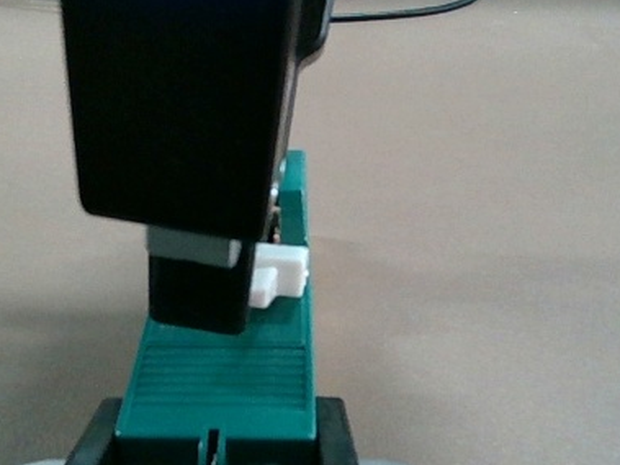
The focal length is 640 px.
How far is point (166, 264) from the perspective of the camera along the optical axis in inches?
4.85

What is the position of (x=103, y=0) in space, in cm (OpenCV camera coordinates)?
(-3.0, -3.3, 8.9)

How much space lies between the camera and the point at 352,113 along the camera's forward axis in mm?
353

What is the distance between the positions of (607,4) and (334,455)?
55.9 centimetres

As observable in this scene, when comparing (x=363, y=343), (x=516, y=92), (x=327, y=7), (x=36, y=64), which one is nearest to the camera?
(x=327, y=7)

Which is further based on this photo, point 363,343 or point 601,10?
point 601,10

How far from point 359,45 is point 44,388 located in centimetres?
35.0

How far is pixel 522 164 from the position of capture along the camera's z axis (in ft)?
0.99

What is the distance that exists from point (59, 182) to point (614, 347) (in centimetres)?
23.2

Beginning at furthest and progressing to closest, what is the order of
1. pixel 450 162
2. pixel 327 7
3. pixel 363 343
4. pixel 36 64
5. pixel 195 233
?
pixel 36 64, pixel 450 162, pixel 363 343, pixel 327 7, pixel 195 233

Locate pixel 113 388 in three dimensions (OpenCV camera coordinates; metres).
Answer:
(-0.057, 0.045, 0.182)

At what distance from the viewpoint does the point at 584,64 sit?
424 millimetres

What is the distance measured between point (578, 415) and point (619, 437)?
11 millimetres

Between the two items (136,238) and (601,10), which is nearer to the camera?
(136,238)

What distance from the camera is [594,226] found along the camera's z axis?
0.849 ft

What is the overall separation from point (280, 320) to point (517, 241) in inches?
4.92

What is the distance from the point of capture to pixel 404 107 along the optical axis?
1.182 ft

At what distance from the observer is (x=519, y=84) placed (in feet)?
1.29

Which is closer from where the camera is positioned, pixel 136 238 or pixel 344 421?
pixel 344 421

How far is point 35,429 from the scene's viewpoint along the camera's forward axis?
0.17m

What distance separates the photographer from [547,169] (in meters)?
0.30

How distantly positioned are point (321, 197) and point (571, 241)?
10.1 cm

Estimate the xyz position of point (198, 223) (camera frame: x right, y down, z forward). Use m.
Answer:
(-0.019, -0.002, 0.106)
